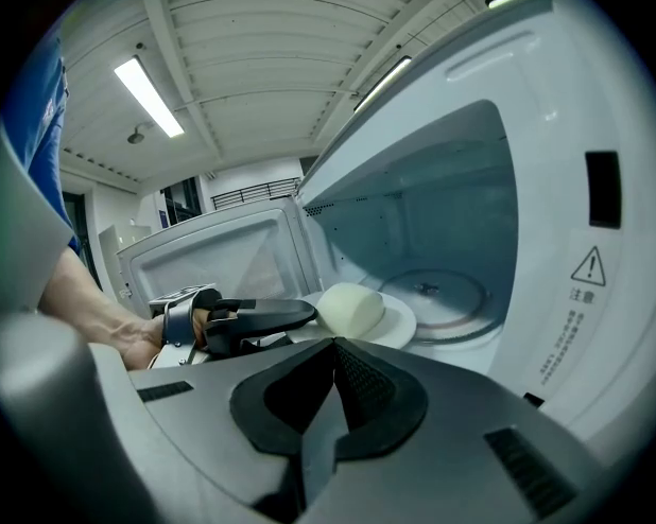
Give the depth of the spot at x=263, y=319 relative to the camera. 13.4 centimeters
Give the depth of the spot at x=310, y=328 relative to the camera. 16.2 centimeters
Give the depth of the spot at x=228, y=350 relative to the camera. 12.2 centimeters
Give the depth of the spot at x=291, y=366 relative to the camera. 6.7 centimeters
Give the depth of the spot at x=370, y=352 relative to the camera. 7.9 centimeters
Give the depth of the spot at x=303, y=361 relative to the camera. 7.2 centimeters
